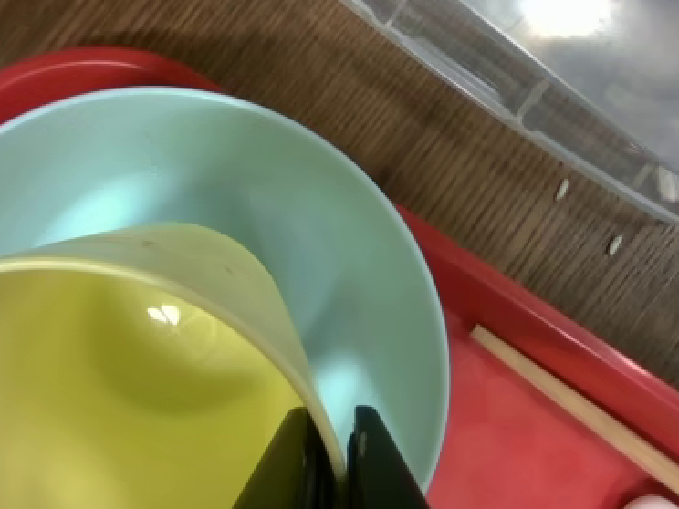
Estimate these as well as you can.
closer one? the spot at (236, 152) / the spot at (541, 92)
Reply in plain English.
Comparing the spot at (236, 152) with the spot at (541, 92), the nearer to the camera is the spot at (236, 152).
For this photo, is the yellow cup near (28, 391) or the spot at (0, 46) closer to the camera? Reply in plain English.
Comparing how far the yellow cup near (28, 391) and the spot at (0, 46) are from the camera, the nearer is the yellow cup near (28, 391).
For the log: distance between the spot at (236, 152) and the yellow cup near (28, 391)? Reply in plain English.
Straight-line distance, the spot at (236, 152) to the yellow cup near (28, 391): 0.061m.
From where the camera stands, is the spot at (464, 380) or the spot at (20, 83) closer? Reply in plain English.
Weighing the spot at (464, 380) against the spot at (20, 83) for camera distance, the nearer is the spot at (20, 83).
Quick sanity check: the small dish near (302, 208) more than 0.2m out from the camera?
no
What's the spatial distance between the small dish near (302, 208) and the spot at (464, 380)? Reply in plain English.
The distance separating the small dish near (302, 208) and the spot at (464, 380) is roughly 0.079m.
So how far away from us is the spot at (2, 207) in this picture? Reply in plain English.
The spot at (2, 207) lies at roughly 0.118m from the camera.
